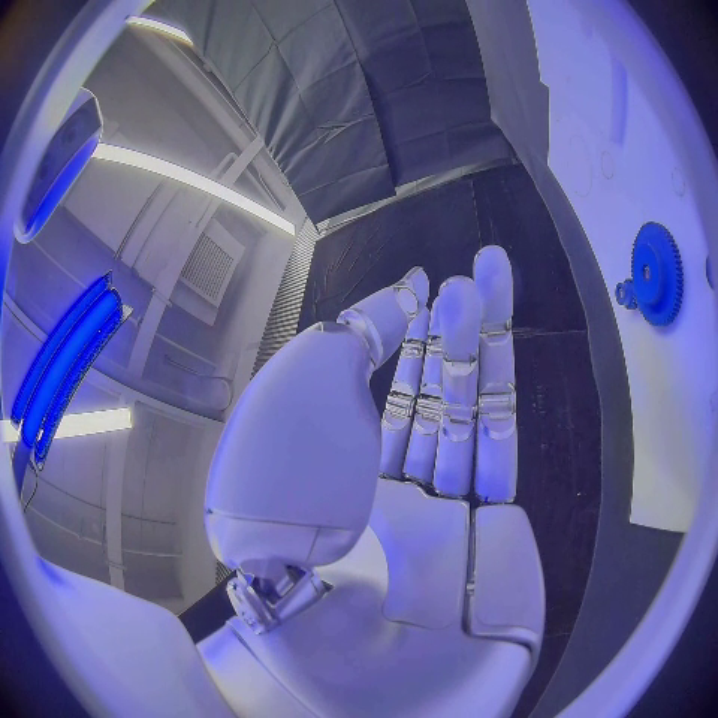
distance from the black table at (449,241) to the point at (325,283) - 67.4 centimeters
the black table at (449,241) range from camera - 77.2 centimeters
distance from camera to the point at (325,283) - 109.8 centimeters
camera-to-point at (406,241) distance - 89.5 centimeters
